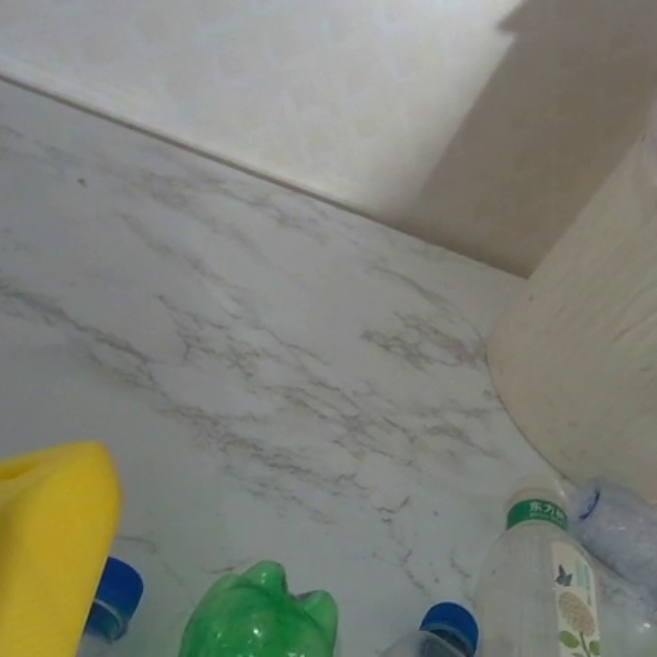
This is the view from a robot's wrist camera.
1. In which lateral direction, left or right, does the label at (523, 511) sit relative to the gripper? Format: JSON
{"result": "right"}
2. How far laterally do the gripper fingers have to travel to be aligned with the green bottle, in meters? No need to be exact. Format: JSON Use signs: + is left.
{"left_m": 0.07}
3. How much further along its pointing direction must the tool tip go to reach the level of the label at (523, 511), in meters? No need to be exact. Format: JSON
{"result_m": 0.20}
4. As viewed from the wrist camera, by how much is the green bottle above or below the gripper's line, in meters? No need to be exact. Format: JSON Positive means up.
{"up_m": -0.16}
